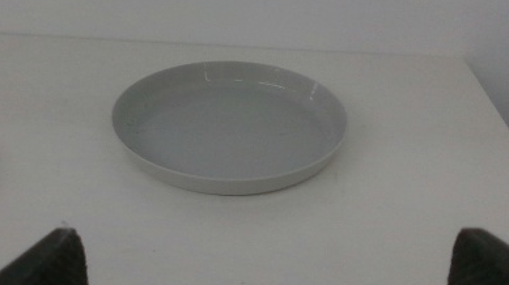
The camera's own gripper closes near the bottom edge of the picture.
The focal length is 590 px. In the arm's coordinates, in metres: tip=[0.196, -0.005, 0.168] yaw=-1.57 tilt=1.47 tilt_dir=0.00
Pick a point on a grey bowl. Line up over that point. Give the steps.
Grey bowl: at (230, 126)
Spot straight below the gripper: below the picture
Offset right in the picture ≈ -0.007 m
Offset up in the picture ≈ 0.335 m
Picture right, in the arm's axes = (cos(yaw), sin(yaw)) = (cos(-1.57), sin(-1.57)) = (0.001, -1.000)
Picture up, in the arm's axes = (-sin(yaw), cos(yaw)) = (1.000, 0.001)
Move = offset right * picture right + offset up * picture up = -0.007 * (0.001, -1.000) + 0.335 * (1.000, 0.001) = (0.335, 0.007) m
New position = tip + move = (0.196, -0.005) + (0.335, 0.007) = (0.531, 0.002) m
Length of the move = sqrt(0.335^2 + 0.007^2) = 0.335 m
Lined up to begin with (within 0.02 m)? 0.335 >= 0.02, so no
